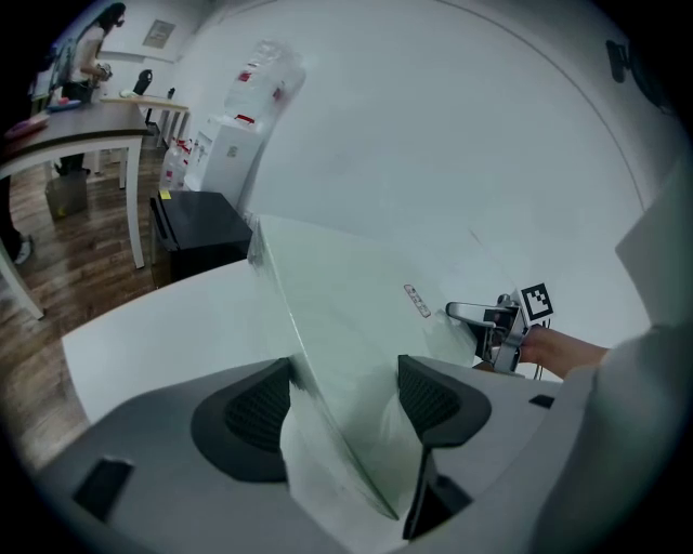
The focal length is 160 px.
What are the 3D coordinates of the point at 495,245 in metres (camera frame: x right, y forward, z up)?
(0.595, 0.508, 0.127)

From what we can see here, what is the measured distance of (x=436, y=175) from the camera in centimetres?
51.9

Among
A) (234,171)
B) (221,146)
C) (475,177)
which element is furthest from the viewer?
(234,171)

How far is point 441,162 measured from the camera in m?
0.495

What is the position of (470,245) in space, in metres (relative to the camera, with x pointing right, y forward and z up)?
(0.496, 0.550, 0.127)

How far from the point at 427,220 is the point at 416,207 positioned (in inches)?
2.65

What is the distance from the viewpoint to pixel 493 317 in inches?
8.10

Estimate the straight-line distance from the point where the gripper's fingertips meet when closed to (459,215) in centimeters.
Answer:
67.2

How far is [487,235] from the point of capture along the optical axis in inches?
20.08

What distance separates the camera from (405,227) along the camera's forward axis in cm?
63.3

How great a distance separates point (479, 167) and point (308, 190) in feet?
2.463

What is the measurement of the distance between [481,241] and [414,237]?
0.275 metres

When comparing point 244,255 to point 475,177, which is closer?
point 475,177

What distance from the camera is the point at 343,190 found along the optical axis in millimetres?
679

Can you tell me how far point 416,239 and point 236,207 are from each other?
1.127 metres

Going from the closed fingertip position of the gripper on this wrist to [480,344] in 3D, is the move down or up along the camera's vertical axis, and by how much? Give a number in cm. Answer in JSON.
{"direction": "down", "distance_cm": 7.7}

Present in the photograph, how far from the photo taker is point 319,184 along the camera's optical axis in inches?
27.96

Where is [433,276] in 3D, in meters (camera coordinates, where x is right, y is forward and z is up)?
(0.376, 0.648, 0.002)

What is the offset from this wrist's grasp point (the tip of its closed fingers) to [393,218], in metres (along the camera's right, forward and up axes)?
(0.191, 0.530, 0.298)

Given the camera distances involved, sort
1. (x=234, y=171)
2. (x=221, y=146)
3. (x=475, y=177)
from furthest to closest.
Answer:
(x=234, y=171)
(x=221, y=146)
(x=475, y=177)

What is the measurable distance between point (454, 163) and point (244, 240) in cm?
91.9

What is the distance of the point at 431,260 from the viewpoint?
2.077 ft

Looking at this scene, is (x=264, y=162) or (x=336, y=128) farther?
(x=264, y=162)

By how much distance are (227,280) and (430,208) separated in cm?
67.7

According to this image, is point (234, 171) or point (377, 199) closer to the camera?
point (377, 199)

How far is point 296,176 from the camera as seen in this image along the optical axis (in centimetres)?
74.1

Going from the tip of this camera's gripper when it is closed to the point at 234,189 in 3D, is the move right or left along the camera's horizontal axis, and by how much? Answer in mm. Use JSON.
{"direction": "left", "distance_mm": 701}
